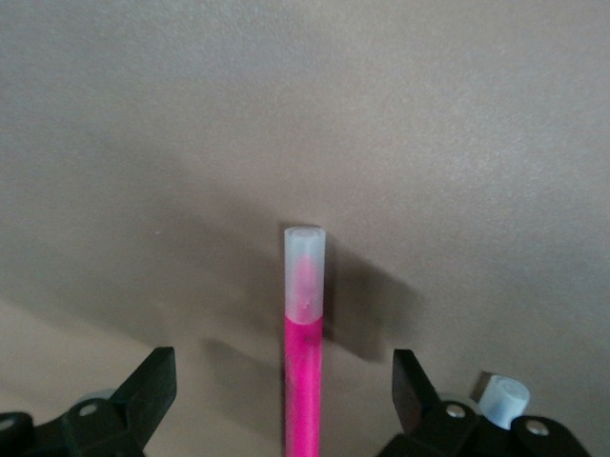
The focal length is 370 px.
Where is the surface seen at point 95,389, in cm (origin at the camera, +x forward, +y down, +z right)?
(17.7, 7.6, -10.2)

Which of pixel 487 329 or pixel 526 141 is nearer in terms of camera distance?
pixel 526 141

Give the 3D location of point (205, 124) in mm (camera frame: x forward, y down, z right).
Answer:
(134, -40, -37)

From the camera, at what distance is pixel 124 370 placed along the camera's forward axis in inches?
6.77

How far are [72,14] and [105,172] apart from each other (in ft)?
0.179

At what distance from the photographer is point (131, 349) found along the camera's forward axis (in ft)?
0.551

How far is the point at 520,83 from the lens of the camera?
0.397ft

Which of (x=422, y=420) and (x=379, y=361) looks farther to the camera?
(x=379, y=361)

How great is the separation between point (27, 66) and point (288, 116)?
97 millimetres

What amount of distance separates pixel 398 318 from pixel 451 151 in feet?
0.226

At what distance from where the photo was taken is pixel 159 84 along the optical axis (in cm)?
13.1

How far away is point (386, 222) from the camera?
0.140 m

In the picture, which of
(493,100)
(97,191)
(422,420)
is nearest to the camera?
(422,420)

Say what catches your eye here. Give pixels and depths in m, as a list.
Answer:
- marker (305, 344): 0.150 m

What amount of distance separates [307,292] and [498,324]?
0.259 feet

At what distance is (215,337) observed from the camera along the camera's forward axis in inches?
6.39

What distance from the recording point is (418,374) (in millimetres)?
127

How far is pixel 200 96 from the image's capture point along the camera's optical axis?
13.1cm
